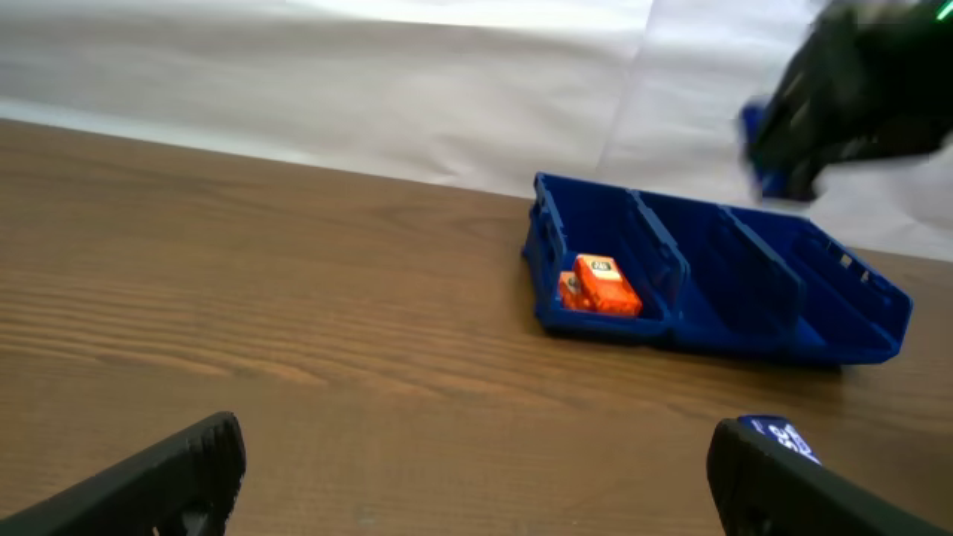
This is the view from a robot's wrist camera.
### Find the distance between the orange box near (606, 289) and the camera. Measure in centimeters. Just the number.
38.3

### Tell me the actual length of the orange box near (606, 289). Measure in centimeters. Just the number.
6.2

